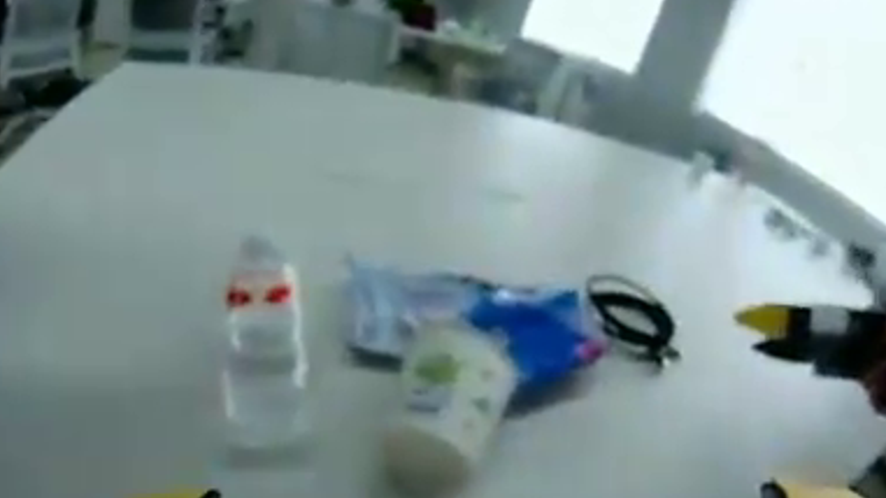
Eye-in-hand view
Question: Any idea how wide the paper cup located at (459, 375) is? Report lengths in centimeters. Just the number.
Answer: 5.6

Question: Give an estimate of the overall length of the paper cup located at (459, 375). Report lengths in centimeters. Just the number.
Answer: 10.2

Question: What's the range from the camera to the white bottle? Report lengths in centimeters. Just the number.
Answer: 26.2

